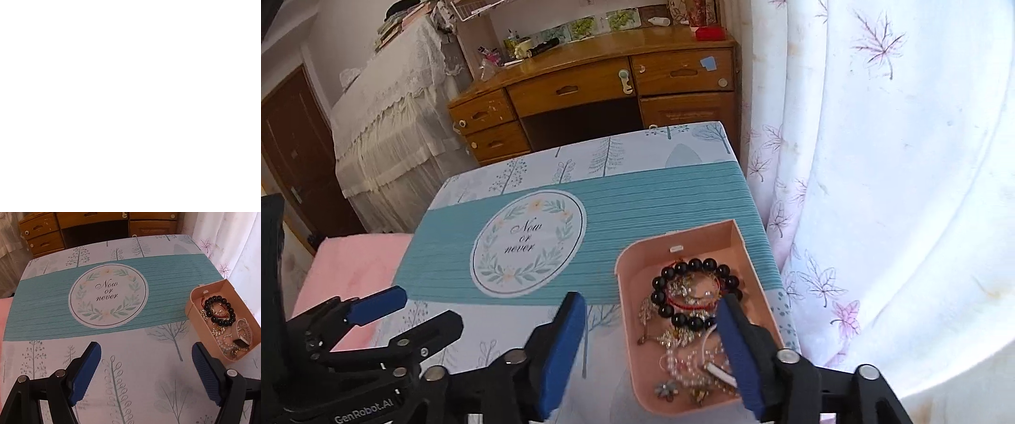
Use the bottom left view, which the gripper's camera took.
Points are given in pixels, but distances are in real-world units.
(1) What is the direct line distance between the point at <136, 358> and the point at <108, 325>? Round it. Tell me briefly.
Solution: Just about 0.09 m.
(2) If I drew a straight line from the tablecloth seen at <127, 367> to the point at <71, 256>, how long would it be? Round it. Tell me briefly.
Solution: 0.40 m
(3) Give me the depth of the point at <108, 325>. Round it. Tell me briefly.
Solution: Somewhere near 0.30 m.
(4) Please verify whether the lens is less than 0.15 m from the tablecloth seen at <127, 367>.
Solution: no
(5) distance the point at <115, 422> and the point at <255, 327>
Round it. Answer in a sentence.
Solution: It comes to 0.34 m.
